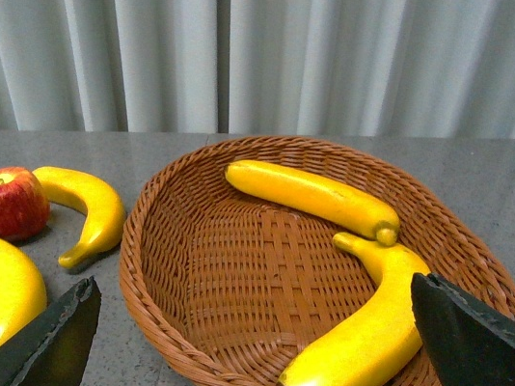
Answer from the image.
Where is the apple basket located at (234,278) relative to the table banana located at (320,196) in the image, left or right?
left

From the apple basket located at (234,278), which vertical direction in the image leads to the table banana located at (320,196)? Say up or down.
up

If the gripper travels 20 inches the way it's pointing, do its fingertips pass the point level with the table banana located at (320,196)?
yes

